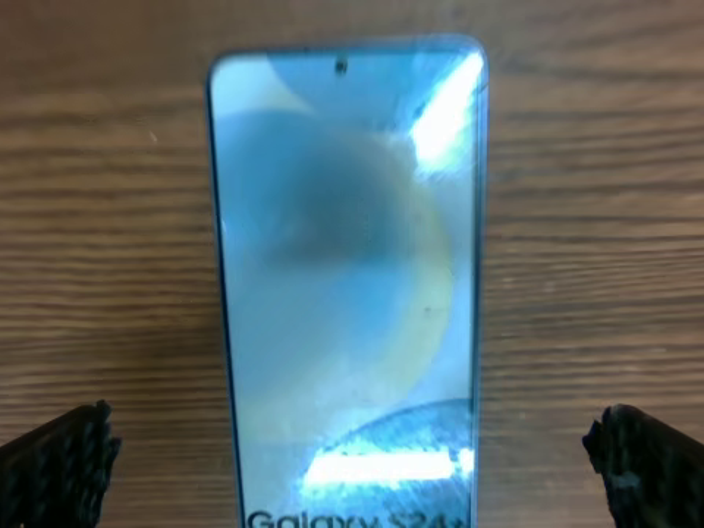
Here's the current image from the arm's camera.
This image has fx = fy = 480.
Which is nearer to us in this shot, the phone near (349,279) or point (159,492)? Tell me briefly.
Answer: For the phone near (349,279) versus point (159,492), closer to the camera is the phone near (349,279).
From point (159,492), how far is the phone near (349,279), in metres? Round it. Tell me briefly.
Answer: Point (159,492) and the phone near (349,279) sit about 0.10 metres from each other.
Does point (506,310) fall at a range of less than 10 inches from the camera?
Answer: yes
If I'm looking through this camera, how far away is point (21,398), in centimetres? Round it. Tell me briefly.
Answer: From where the picture was taken, point (21,398) is about 15 centimetres away.
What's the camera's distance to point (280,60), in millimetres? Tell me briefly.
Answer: The depth of point (280,60) is 128 millimetres.
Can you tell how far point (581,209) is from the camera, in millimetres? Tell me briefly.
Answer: Point (581,209) appears at a camera distance of 141 millimetres.
